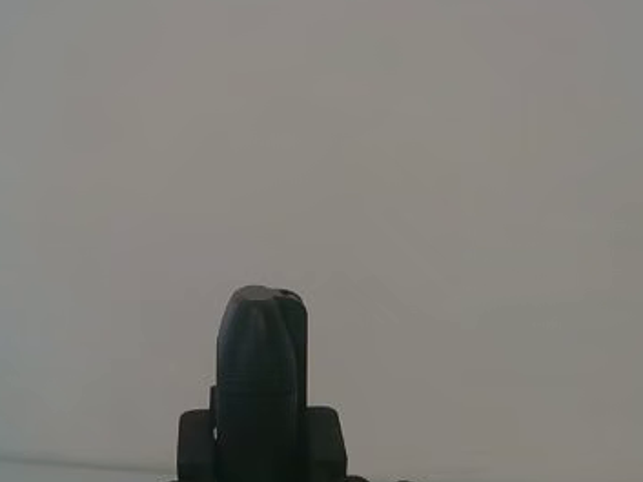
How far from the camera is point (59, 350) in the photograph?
2.338 ft

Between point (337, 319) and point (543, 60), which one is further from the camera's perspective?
point (337, 319)

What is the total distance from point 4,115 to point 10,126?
0.42 inches

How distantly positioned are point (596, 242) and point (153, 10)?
0.342 meters

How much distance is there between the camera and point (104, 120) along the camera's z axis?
580 millimetres

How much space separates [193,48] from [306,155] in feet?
0.380

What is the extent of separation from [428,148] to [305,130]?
8.8 cm

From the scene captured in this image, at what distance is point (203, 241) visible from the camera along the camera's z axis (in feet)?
1.901

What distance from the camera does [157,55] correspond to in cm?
53.9

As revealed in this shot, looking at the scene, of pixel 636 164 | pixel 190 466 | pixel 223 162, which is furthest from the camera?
pixel 223 162

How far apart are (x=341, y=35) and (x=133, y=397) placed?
40.9cm

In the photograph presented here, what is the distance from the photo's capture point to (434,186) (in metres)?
0.482

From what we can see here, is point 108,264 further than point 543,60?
Yes

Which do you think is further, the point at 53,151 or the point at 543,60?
the point at 53,151

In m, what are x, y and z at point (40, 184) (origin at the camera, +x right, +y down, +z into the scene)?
(-0.257, -0.053, 0.636)

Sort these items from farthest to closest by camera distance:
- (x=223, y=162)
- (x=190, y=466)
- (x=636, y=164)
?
1. (x=223, y=162)
2. (x=636, y=164)
3. (x=190, y=466)

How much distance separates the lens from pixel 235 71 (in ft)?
1.696

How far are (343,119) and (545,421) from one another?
0.252m

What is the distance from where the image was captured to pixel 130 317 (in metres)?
0.650

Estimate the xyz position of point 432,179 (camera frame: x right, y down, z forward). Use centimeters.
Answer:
(7.0, -3.9, 48.0)

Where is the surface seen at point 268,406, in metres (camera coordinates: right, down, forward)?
(-0.011, 0.035, 0.151)

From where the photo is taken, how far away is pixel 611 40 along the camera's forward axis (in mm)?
416

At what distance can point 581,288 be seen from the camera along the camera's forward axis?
0.468 metres
